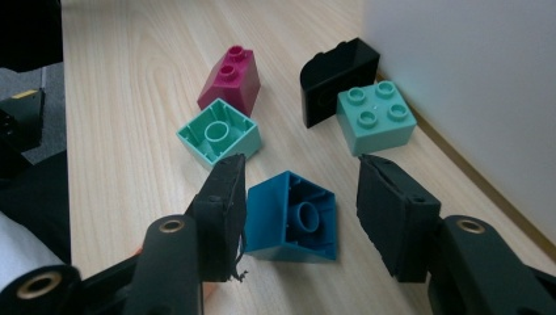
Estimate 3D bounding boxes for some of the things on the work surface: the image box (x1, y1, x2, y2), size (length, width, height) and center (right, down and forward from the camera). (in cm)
- blue toy block: [245, 172, 337, 262], [4.1, 3.2, 3.0], [0.5, 2.8, 12.7] cm
- blue toy block: [337, 81, 417, 156], [3.4, 3.2, 2.3], [5.1, -2.1, 15.5] cm
- black toy block: [300, 38, 380, 129], [4.7, 2.2, 3.1], [3.1, -4.1, 16.5] cm

